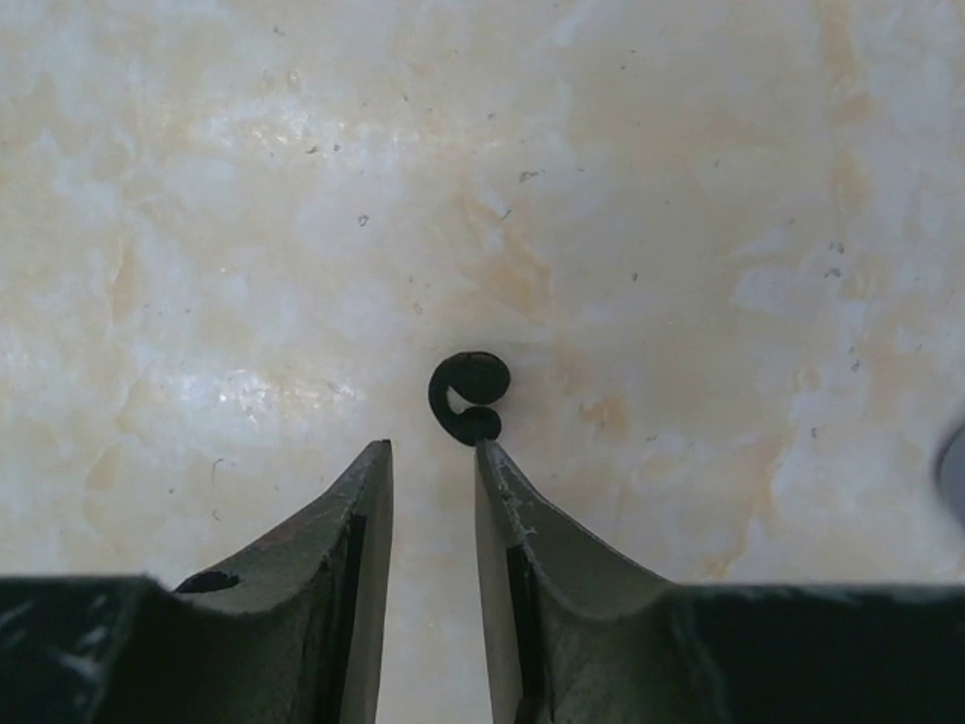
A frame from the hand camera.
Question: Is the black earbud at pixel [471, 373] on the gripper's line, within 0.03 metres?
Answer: yep

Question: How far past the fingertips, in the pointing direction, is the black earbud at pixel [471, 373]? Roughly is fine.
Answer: ~0.04 metres

